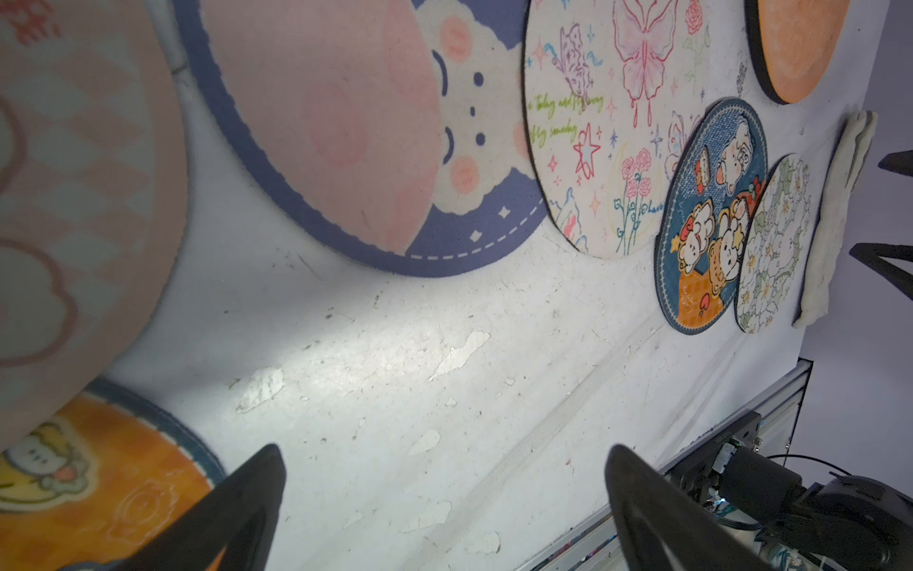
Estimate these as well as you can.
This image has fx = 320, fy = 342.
Query: How far is the fingertip position from the butterfly coaster at 616,60?
Result: Something like 20.5 cm.
